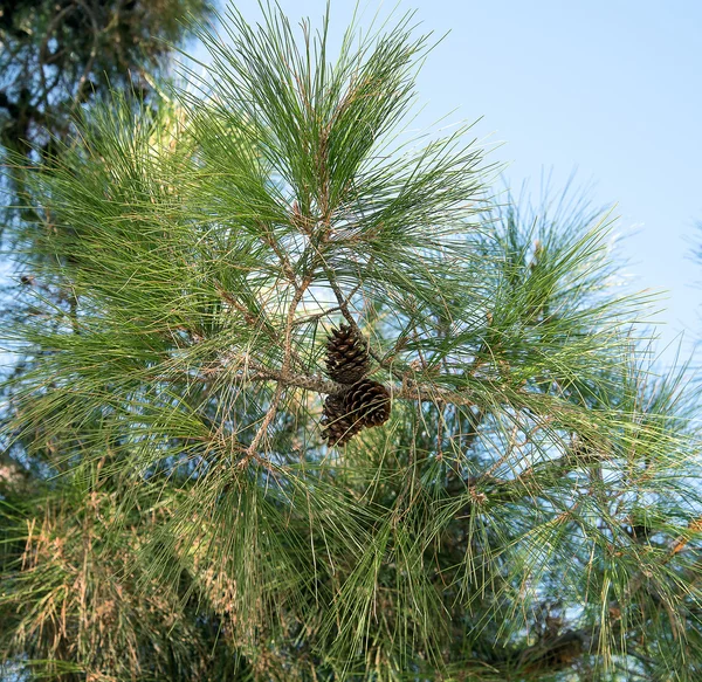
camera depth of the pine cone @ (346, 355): 1.66 m
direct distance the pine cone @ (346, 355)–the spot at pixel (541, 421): 0.24 m
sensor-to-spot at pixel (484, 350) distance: 1.69 m
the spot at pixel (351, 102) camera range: 1.56 m
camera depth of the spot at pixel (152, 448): 1.63 m
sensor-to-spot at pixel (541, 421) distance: 1.62 m
